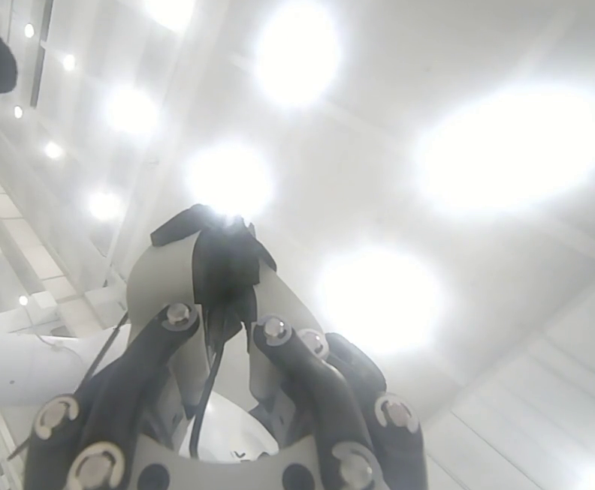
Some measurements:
**Identify the one closer to the camera: the spot at (254, 76) or the spot at (134, 202). Reply in plain English.**
I'd say the spot at (254, 76).

**Where along the depth axis is the spot at (552, 385), counting from the camera? Roughly is fine. Reply in plain English.**
The depth is 14 ft.

**Distance of the spot at (594, 341) from the lens? Roughly is fine. Reply in plain English.**
14 ft.

**Less than 39 ft between the lens and the spot at (387, 349)? (yes/no)**
Yes

**Tell me how far into the scene the spot at (406, 188) sits, measured from the camera. Roughly is fine. Reply in plain English.**
About 14 ft.

**What's the range from the camera to the spot at (182, 88)? Roughly is fine. Reply in plain English.**
About 14 ft from the camera.

